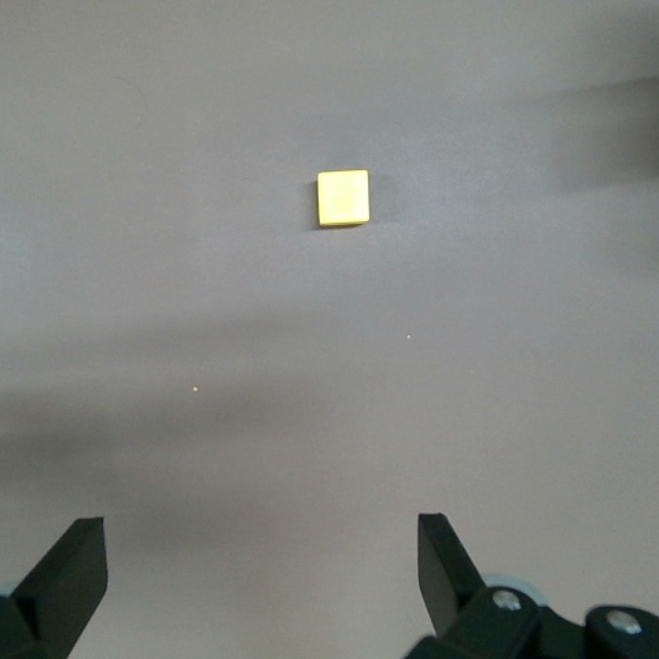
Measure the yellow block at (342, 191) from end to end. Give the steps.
Real size: about 5.0 cm
Edges: (342, 172), (344, 224)
Size in the image = sqrt((344 - 342)^2 + (224 - 172)^2) = 52 px
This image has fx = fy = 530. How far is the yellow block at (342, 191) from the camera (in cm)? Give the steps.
Depth = focal length * real size / size in the image = 530 * 5.0 / 52 = 51.0 cm
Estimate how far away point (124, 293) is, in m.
0.581
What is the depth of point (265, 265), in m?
0.571
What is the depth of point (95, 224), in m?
0.572
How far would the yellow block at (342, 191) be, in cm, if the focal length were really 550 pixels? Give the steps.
Depth = focal length * real size / size in the image = 550 * 5.0 / 52 = 52.9 cm
